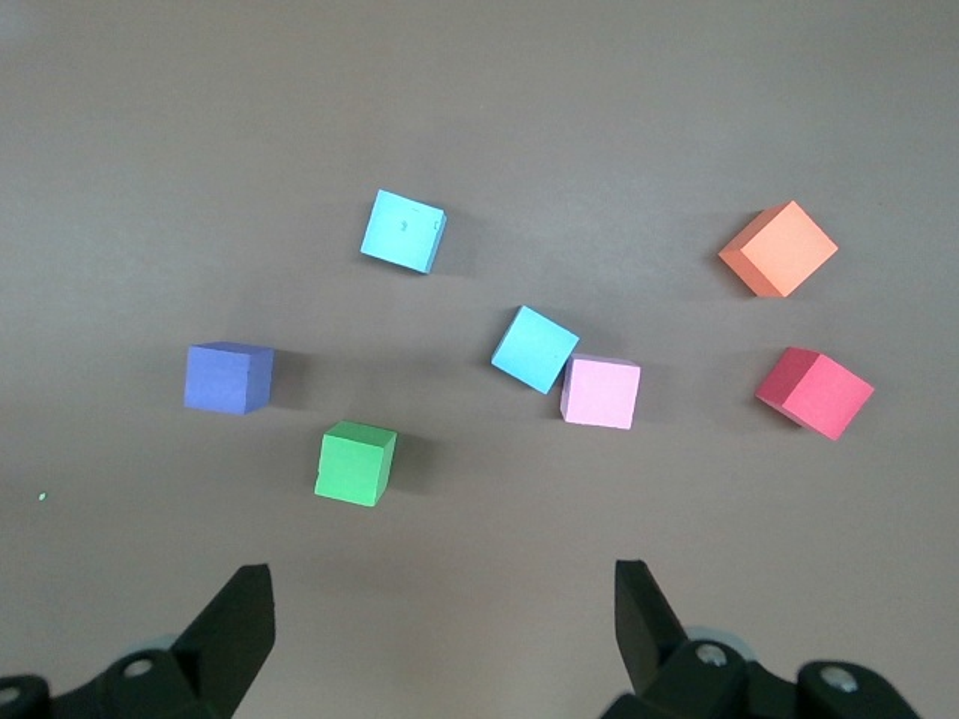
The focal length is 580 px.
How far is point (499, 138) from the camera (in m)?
0.562
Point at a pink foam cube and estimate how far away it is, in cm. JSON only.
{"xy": [811, 388], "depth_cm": 52.4}
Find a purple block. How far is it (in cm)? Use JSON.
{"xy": [228, 373], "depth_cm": 54.1}
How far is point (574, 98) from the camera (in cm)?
55.3
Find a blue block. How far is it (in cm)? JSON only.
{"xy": [534, 351], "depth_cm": 53.4}
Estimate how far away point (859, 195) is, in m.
0.553
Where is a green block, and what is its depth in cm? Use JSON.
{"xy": [357, 450], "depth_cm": 53.4}
